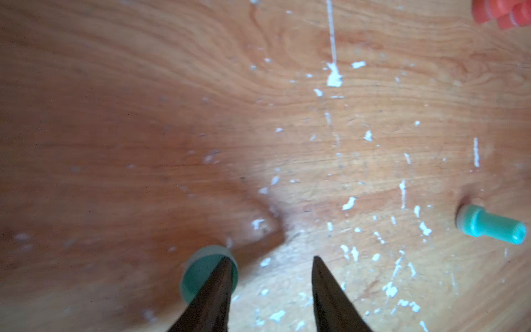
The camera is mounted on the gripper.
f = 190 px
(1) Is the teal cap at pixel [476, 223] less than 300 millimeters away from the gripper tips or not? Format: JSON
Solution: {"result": true}
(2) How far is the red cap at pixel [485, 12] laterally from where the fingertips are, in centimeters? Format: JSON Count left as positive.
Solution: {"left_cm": -17.9}
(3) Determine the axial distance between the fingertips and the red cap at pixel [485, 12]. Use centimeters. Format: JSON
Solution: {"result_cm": 12.5}
